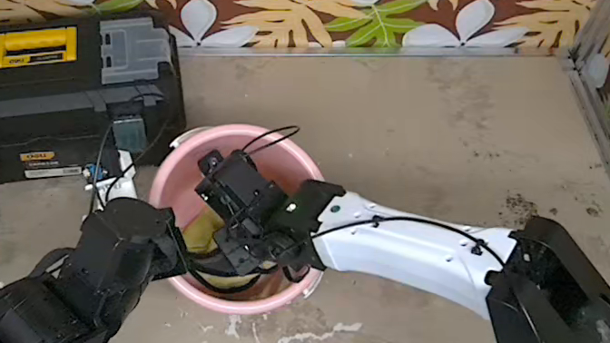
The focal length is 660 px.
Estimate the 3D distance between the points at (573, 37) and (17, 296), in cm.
112.2
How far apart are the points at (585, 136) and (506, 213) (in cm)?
24.1
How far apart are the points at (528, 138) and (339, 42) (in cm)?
37.6
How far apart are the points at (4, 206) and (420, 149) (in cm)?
66.9
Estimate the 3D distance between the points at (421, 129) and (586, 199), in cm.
27.1
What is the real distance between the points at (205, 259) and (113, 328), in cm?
29.0
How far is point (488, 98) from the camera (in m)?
1.173
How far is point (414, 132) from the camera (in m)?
1.125
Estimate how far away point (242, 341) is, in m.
0.889
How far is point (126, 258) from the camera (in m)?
0.560
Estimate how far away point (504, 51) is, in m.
1.287
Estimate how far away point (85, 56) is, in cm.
97.8
